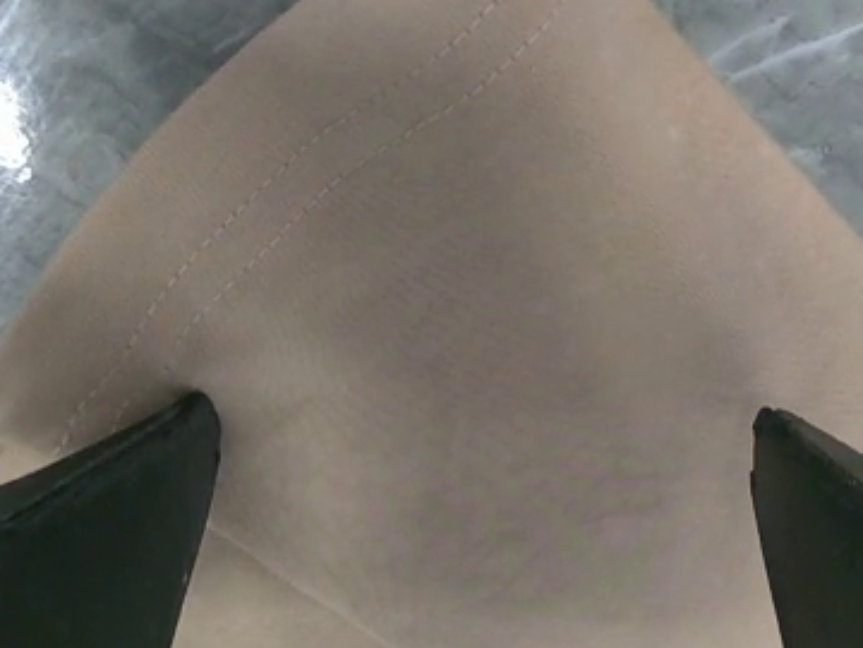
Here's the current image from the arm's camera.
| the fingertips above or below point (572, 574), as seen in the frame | above |
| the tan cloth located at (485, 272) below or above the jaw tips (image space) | above |
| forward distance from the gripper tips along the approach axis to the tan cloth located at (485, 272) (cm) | 2 |
